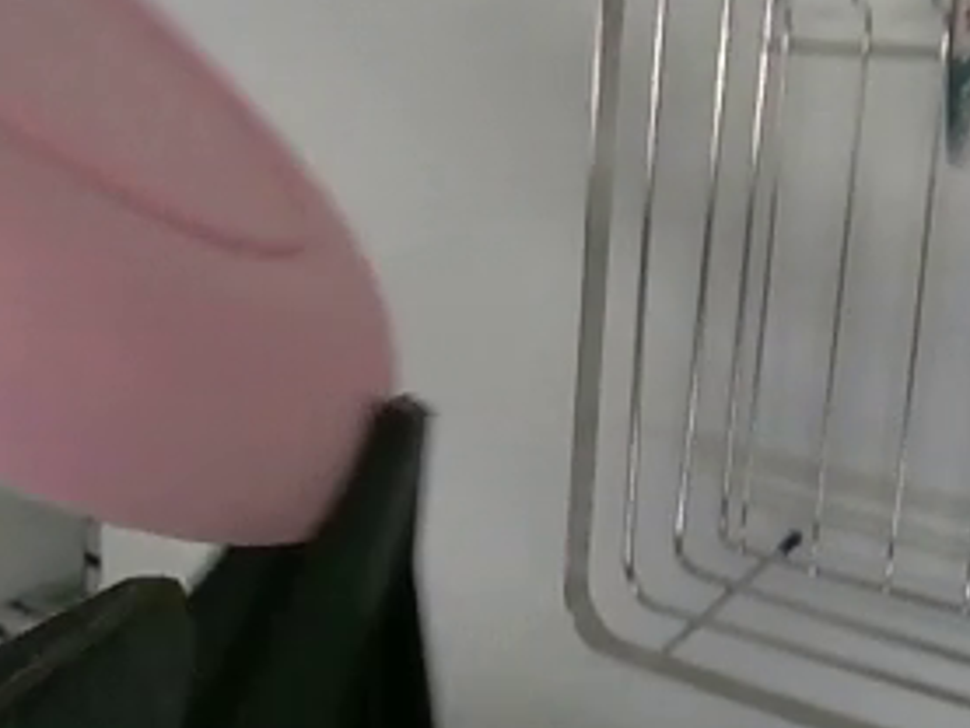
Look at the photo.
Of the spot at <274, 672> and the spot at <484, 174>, the spot at <484, 174> is lower.
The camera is 48.5 cm above the table.
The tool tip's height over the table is 36.7 cm.
